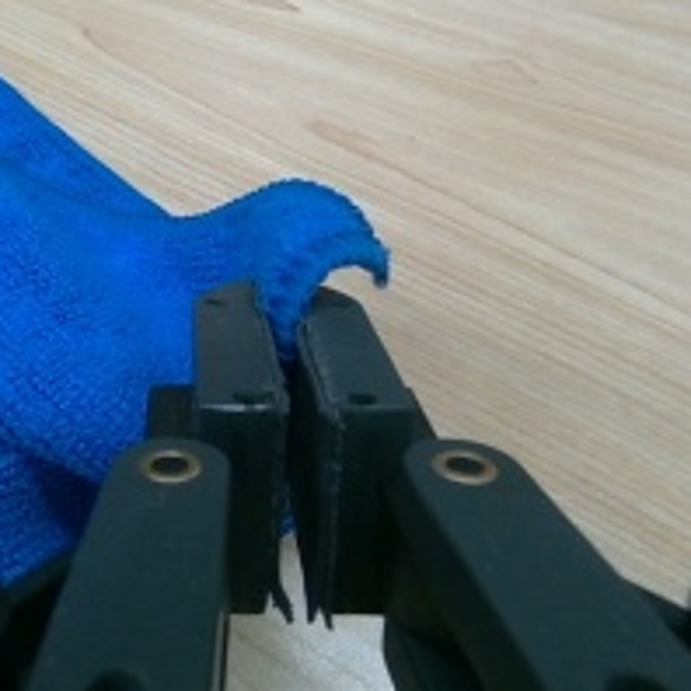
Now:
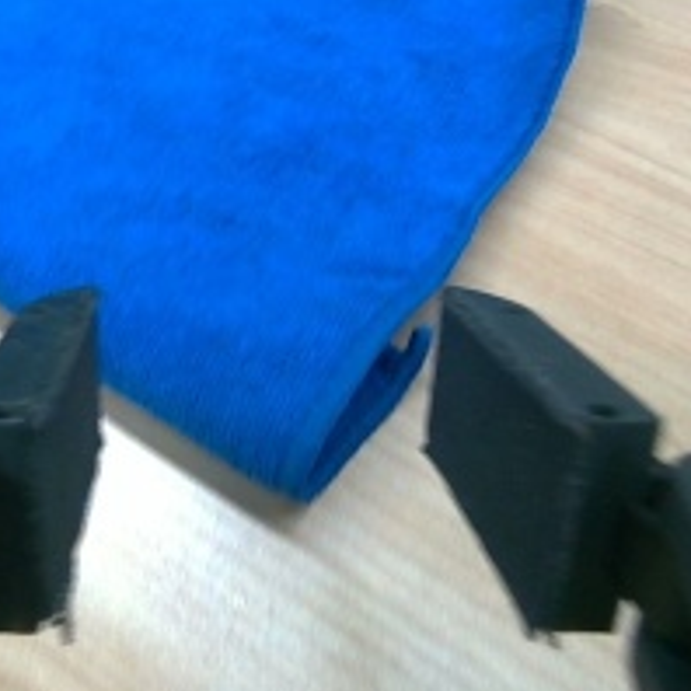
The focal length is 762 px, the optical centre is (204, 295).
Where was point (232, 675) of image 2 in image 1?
out of view
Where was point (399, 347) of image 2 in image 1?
hidden
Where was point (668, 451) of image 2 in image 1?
hidden
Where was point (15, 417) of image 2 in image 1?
on the gripper
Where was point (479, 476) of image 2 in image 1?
on the gripper
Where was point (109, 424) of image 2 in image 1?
out of view
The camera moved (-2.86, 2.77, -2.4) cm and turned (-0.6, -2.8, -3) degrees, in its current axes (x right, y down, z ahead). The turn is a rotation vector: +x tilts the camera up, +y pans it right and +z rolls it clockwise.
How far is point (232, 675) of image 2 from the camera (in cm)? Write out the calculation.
In image 1: out of view, so can't triangulate
Depth ≈ 13.6 cm
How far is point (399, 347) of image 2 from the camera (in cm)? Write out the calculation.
In image 1: hidden, so can't triangulate
Depth ≈ 17.2 cm
